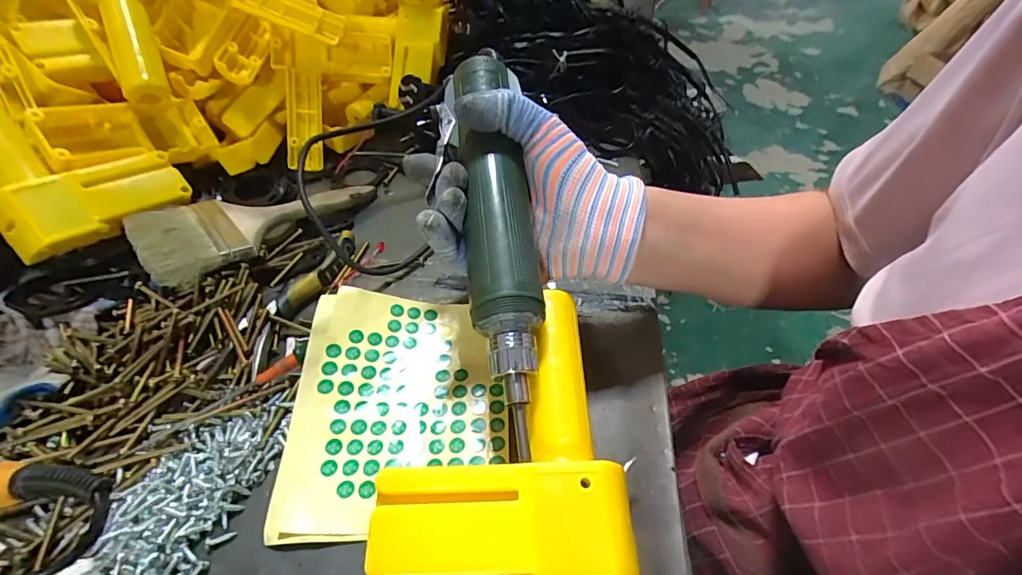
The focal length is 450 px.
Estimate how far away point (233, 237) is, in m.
0.373
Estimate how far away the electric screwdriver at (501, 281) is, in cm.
25.4
